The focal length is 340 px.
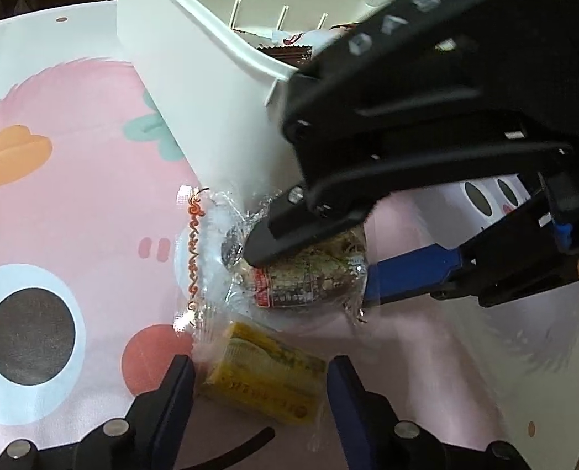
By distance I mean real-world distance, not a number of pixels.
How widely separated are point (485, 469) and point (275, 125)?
0.123 meters

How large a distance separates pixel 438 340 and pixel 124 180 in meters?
0.195

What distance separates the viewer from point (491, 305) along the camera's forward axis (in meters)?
0.135

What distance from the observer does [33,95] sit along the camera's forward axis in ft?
0.560

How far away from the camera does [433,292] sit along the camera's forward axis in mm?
139

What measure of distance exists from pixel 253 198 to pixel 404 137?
8.8 cm

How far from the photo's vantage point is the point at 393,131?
2.96 inches

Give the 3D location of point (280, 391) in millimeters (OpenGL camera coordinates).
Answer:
(-3, -56, -112)

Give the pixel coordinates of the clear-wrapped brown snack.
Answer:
[303, 270]

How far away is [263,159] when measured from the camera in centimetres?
13.2

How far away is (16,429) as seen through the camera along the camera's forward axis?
7.9cm

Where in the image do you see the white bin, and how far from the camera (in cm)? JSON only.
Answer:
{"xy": [204, 87], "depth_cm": 13.2}

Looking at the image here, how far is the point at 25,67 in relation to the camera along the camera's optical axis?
0.604 feet

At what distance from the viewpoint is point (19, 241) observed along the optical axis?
0.119m

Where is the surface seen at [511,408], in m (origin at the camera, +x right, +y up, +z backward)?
(0.160, -0.112, -0.177)

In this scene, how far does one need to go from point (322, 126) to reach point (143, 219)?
0.110m

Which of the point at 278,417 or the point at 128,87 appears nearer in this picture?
the point at 278,417

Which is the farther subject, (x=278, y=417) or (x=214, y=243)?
(x=214, y=243)

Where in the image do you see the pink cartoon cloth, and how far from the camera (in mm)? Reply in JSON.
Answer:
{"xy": [38, 214], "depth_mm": 130}

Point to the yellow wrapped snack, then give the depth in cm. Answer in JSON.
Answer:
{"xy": [266, 384], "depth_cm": 11.1}

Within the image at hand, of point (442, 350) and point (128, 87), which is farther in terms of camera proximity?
point (128, 87)
